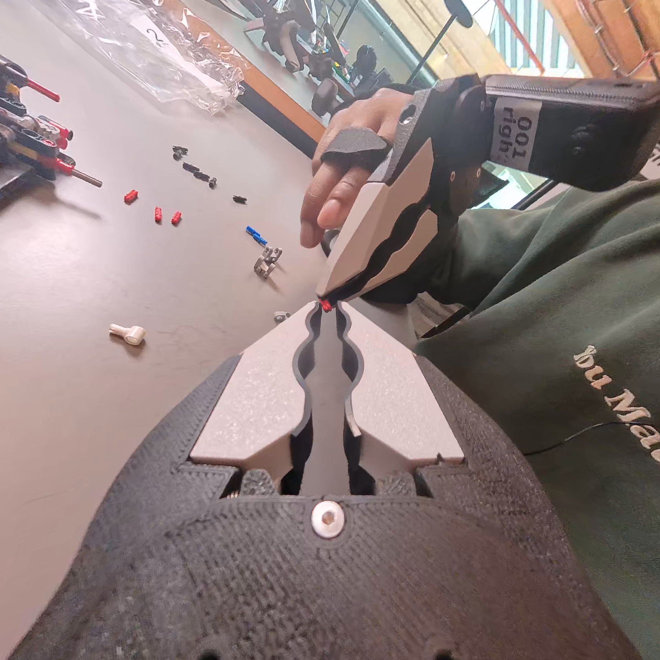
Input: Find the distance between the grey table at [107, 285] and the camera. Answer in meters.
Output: About 0.168 m.
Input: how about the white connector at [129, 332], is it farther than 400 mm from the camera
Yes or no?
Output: no
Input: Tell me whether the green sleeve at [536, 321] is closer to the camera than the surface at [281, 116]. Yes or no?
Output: yes
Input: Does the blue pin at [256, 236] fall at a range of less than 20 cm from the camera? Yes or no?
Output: no
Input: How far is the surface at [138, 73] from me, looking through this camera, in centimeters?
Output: Roughly 33.9 cm.
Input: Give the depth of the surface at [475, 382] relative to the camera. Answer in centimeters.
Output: About 26.4 cm from the camera.
